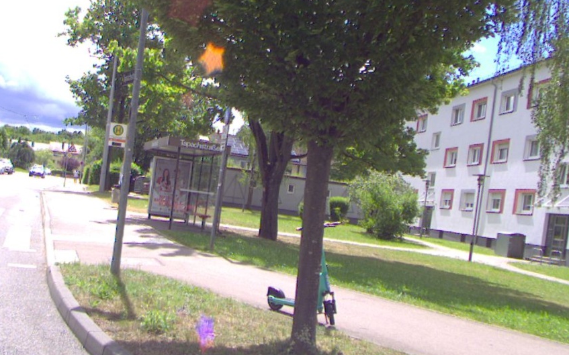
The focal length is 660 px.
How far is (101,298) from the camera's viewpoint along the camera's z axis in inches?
298

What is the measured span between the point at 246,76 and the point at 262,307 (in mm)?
4091

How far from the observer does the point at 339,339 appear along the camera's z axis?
7261 millimetres

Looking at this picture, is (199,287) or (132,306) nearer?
(132,306)

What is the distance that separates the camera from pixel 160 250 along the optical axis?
13.3m

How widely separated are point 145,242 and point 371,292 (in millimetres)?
5406

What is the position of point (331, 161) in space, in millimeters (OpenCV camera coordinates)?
(402, -135, 6045)

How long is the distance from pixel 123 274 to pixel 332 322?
3086 mm

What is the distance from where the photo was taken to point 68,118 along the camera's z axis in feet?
144

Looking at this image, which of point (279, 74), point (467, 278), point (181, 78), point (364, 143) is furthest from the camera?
point (181, 78)

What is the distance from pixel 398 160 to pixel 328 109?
1596cm

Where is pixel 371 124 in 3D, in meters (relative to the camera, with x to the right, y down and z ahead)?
(0.76, -0.45, 6.16)

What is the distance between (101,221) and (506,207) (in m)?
26.9

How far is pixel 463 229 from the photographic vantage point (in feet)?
144

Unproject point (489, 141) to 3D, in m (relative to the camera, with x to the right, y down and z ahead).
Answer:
(12.00, -2.00, 42.04)

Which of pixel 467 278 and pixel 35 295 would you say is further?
pixel 467 278

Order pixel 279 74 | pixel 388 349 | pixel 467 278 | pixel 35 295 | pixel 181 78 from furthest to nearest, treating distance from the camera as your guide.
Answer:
pixel 181 78 > pixel 467 278 > pixel 35 295 > pixel 388 349 > pixel 279 74

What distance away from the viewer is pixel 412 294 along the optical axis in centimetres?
1181

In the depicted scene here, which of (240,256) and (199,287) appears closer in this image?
(199,287)

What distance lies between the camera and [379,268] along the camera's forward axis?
1796cm

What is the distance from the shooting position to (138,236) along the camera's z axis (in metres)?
15.5

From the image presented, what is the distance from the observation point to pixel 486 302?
13079mm

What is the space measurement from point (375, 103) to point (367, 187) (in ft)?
108
